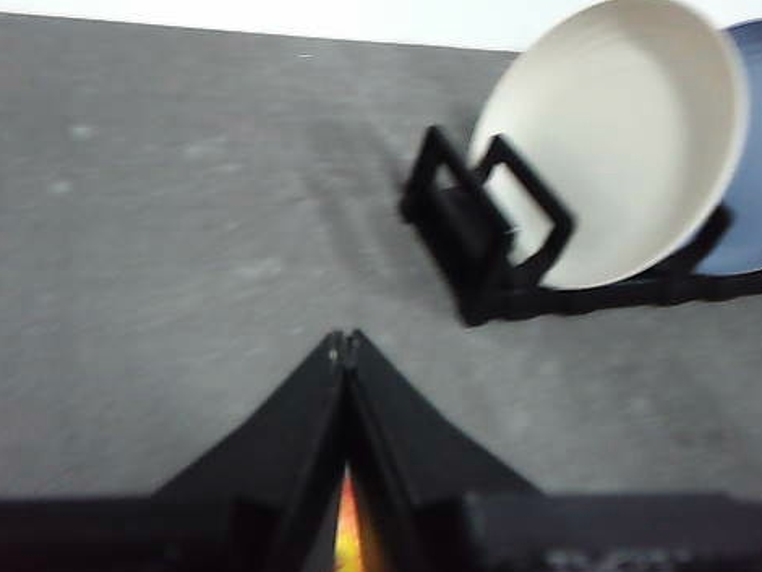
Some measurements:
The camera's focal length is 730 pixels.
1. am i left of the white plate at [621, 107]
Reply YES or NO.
YES
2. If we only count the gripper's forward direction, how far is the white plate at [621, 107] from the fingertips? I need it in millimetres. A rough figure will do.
388 mm
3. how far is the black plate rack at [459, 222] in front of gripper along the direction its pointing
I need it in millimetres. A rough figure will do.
343 mm
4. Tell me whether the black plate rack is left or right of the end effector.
right
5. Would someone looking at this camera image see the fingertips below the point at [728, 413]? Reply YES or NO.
NO
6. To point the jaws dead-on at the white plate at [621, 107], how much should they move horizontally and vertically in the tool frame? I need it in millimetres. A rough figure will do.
right by 192 mm, then down by 43 mm
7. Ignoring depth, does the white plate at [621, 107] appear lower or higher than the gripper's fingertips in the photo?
higher
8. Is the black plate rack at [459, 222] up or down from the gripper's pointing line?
down
